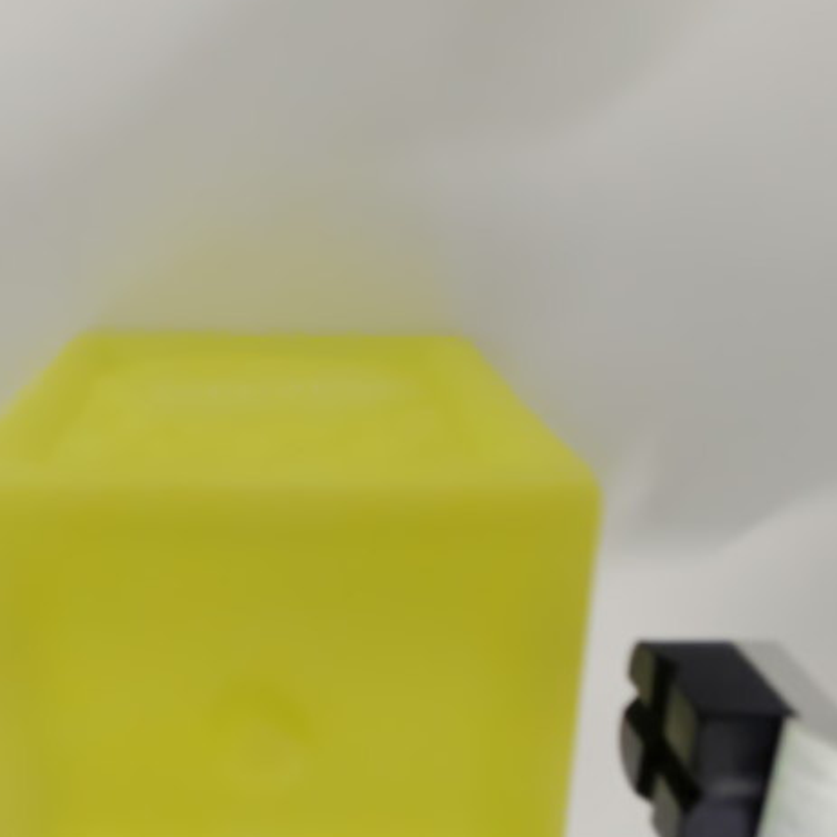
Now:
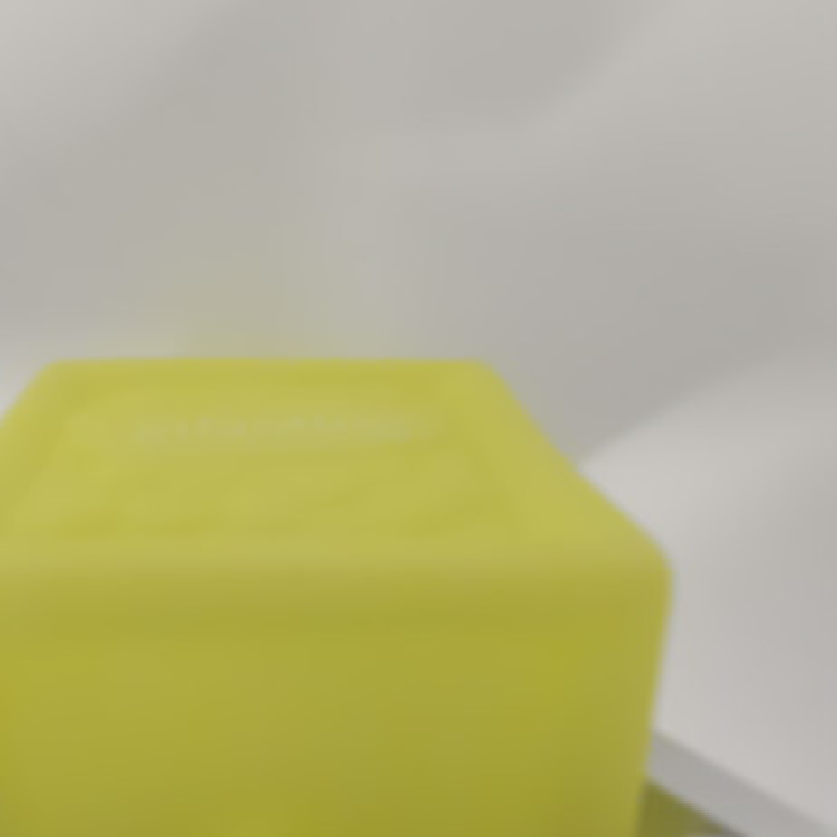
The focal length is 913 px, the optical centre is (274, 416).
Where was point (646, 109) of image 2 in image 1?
[695, 109]
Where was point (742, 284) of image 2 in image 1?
[800, 307]
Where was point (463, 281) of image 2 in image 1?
[486, 303]
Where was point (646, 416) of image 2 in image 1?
[690, 454]
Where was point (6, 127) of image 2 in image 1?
out of view
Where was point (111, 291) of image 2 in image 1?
[88, 315]
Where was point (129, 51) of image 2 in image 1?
[107, 43]
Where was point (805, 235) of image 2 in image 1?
out of view
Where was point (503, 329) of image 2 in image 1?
[531, 357]
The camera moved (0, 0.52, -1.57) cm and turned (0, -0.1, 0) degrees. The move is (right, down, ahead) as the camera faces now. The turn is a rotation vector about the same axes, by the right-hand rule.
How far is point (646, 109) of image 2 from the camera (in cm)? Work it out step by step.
Same point in image 1: (695, 109)
Lens distortion: small
Corrected for the turn = (695, 109) rotated by (0, 0.1, 0) degrees = (697, 109)
Parallax in x = 697 - 646 = 51 px
Pixels from centre = 697 - 274 = 423 px
Depth = (focal length × move right - pixels from centre × move ahead) / parallax = (913 × 0 - 423 × (-1.57)) / 51 = (0 - (-664.11)) / 51 = 664.11 / 51 = 13.0 cm
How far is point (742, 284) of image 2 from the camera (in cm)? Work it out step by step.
Same point in image 1: (800, 307)
Lens distortion: small
Corrected for the turn = (800, 307) rotated by (0, 0.1, 0) degrees = (802, 307)
Parallax in x = 802 - 742 = 60 px
Pixels from centre = 802 - 274 = 528 px
Depth = (focal length × move right - pixels from centre × move ahead) / parallax = (913 × 0 - 528 × (-1.57)) / 60 = (0 - (-828.96)) / 60 = 828.96 / 60 = 13.8 cm
